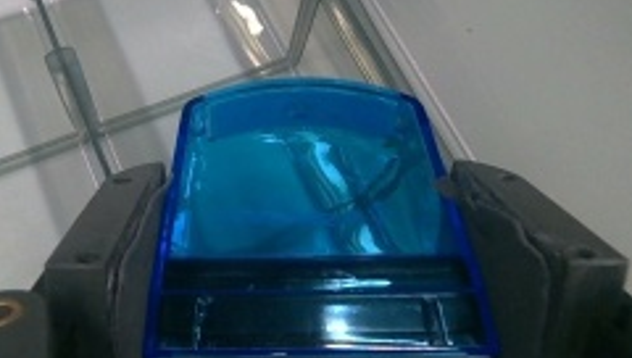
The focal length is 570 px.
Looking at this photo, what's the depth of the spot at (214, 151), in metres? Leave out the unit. 0.095
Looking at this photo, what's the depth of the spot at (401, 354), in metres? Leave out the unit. 0.081
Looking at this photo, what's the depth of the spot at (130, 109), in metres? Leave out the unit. 0.157
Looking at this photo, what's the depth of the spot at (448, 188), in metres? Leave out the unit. 0.096
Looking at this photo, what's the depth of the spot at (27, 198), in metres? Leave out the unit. 0.143
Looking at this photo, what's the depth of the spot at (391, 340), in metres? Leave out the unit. 0.081
